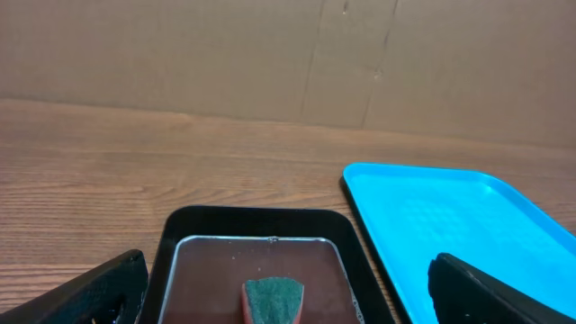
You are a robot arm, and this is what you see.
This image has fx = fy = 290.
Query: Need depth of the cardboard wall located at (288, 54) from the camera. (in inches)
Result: 22.1 inches
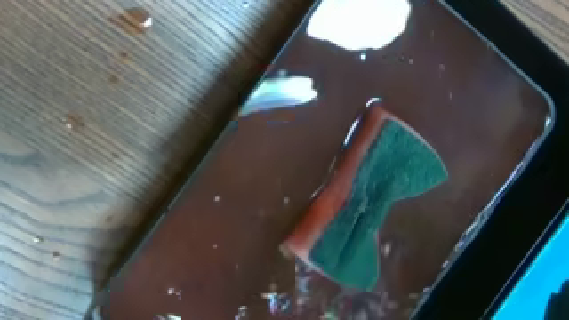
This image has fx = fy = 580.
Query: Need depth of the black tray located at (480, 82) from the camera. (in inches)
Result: 13.4 inches
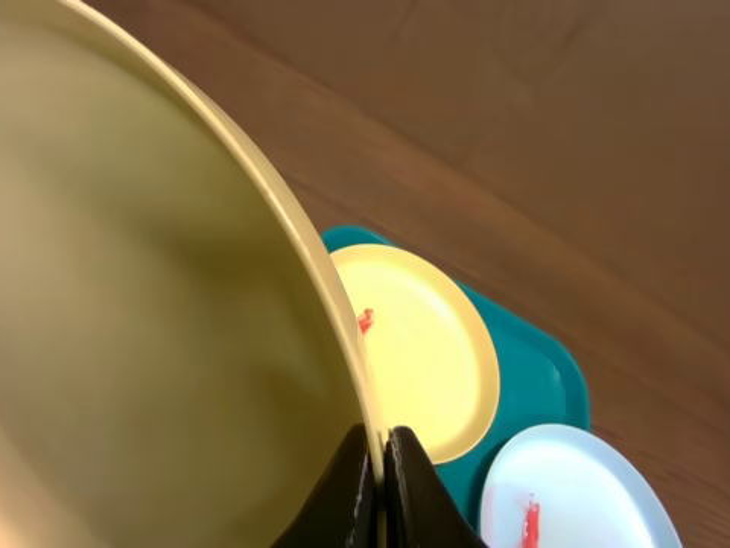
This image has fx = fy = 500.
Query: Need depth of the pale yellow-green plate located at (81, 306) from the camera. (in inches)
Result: 4.5 inches
